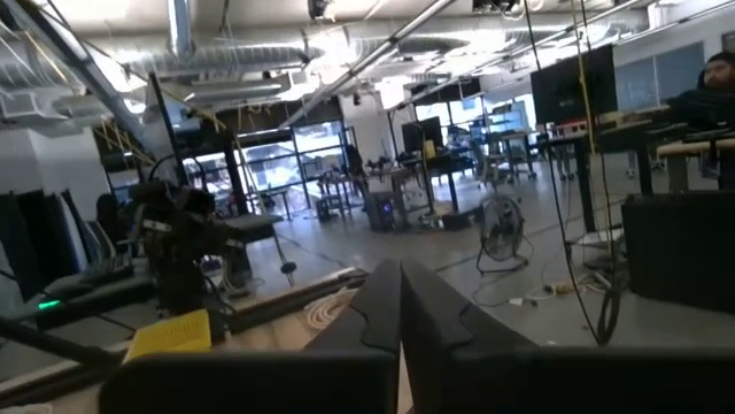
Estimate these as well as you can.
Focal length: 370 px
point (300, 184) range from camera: 17.4 feet.
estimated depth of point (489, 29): 16.0 feet.
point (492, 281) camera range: 9.9 feet.
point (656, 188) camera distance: 8.4 feet.
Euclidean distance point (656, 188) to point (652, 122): 1.5 feet.
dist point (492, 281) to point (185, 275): 9.0 feet.
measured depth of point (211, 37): 13.3 feet.
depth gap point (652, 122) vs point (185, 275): 6.1 feet.
